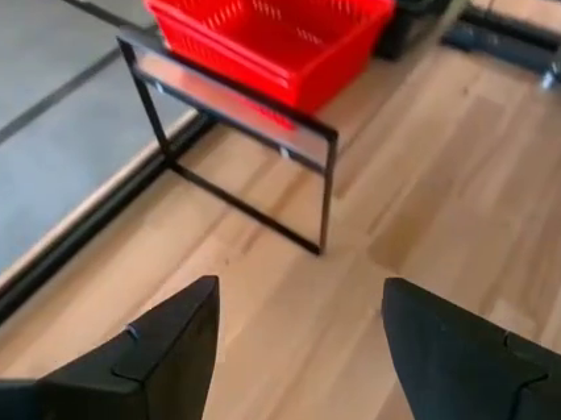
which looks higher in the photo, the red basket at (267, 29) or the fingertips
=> the red basket at (267, 29)
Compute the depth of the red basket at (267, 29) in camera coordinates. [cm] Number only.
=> 39.5
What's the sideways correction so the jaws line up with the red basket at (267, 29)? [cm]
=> left by 1.4
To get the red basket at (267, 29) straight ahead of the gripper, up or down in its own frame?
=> up
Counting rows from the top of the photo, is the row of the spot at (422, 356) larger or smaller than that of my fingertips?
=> larger
